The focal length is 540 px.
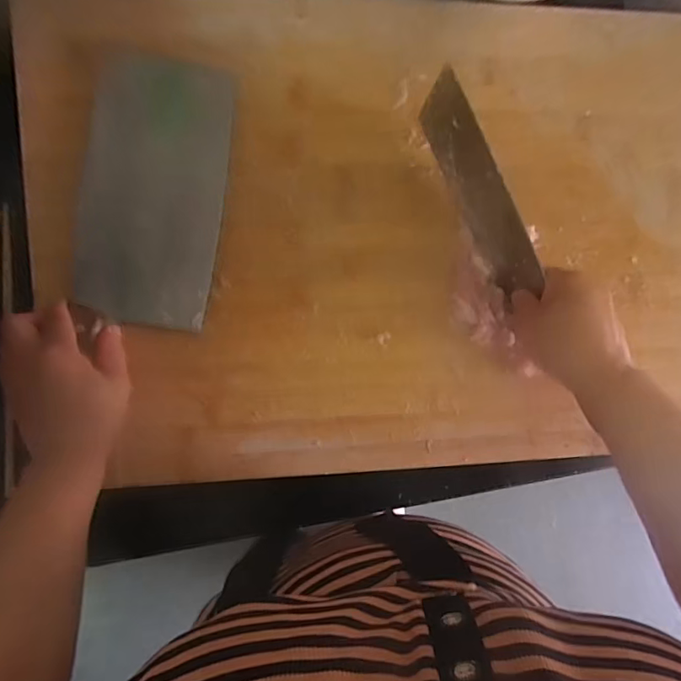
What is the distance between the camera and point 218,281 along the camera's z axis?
0.461m

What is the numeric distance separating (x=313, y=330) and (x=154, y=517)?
251 mm

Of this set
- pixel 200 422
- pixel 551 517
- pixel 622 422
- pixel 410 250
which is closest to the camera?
pixel 622 422

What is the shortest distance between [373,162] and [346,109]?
4.7cm

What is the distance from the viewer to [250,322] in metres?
0.459

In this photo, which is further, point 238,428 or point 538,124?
point 538,124

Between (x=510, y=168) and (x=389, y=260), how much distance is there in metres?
0.135

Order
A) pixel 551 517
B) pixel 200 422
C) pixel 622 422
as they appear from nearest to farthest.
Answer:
pixel 622 422 → pixel 200 422 → pixel 551 517

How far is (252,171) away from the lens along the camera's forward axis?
47.8cm

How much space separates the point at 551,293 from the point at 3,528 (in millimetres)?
391

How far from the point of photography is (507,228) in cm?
43.0

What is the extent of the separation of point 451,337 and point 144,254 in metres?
0.255

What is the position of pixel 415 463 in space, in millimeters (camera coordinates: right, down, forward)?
(66, 111, 454)

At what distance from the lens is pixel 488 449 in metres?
0.462

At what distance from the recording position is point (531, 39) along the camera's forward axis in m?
0.517

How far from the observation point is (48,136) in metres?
0.458

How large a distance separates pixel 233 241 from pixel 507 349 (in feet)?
0.804

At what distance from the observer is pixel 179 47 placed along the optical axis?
0.481 m

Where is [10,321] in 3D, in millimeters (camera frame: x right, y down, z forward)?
(-231, -7, 406)

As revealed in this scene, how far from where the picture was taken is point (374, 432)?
1.494 feet

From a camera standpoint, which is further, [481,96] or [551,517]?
[551,517]

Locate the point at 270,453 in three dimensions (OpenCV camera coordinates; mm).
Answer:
(-58, 99, 448)

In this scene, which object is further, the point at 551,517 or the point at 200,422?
the point at 551,517
